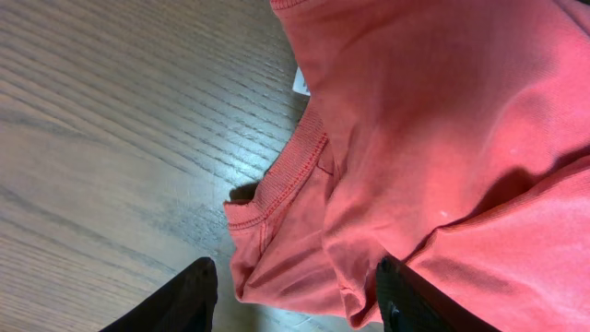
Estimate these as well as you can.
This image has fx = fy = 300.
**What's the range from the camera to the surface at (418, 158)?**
14.5cm

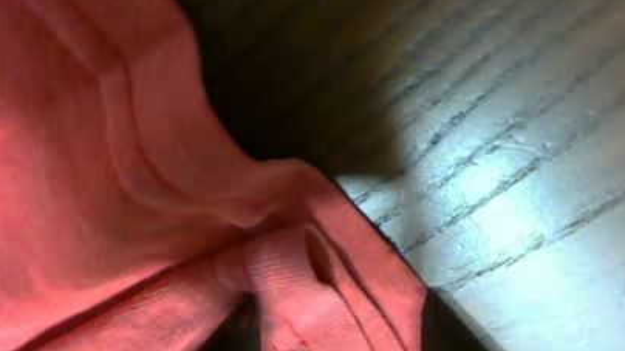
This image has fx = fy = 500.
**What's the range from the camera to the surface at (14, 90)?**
8.2cm

